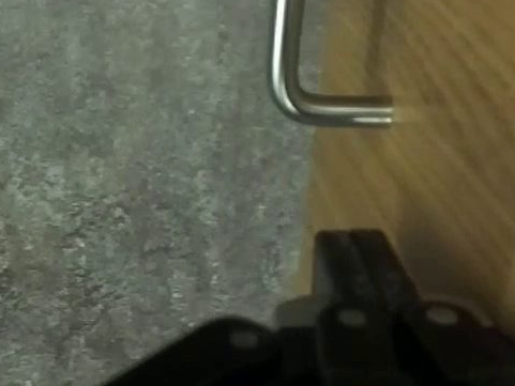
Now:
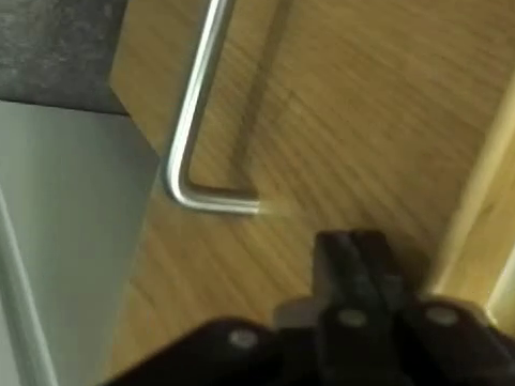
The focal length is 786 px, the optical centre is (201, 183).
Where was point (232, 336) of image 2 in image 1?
on the gripper
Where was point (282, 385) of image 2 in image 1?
on the gripper
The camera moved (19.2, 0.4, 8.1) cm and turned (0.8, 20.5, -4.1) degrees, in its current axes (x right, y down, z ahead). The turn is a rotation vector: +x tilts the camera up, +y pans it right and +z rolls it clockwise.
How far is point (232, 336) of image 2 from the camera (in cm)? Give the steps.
Same point in image 1: it moves with the camera, so can't triangulate
Depth by eye ≈ 12.0 cm
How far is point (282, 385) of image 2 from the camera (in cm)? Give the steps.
Same point in image 1: it moves with the camera, so can't triangulate
Depth by eye ≈ 12.2 cm
